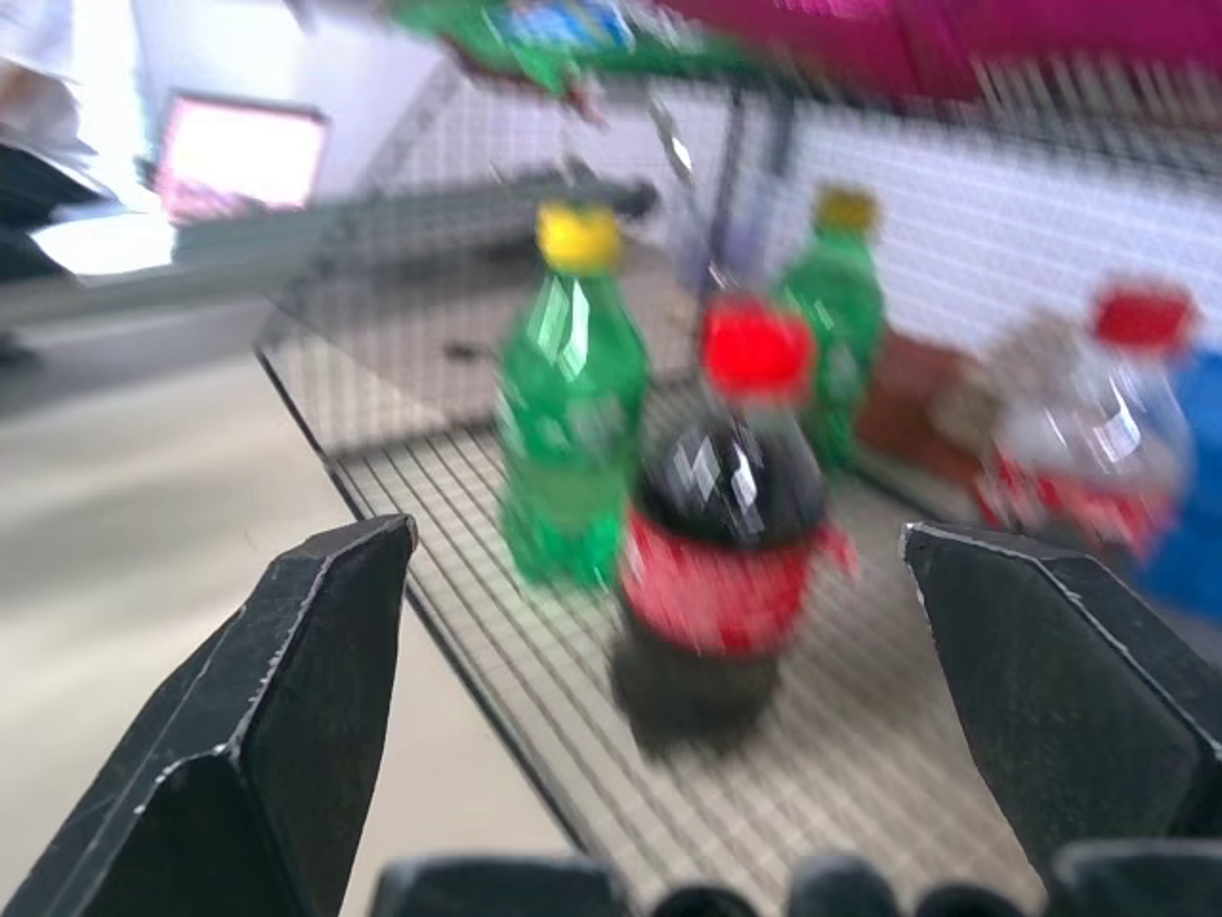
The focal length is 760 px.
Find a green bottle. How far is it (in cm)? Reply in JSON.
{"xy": [575, 362], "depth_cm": 28.7}
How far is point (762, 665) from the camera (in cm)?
26.4
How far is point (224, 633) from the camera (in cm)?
6.8
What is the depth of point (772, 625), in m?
0.250
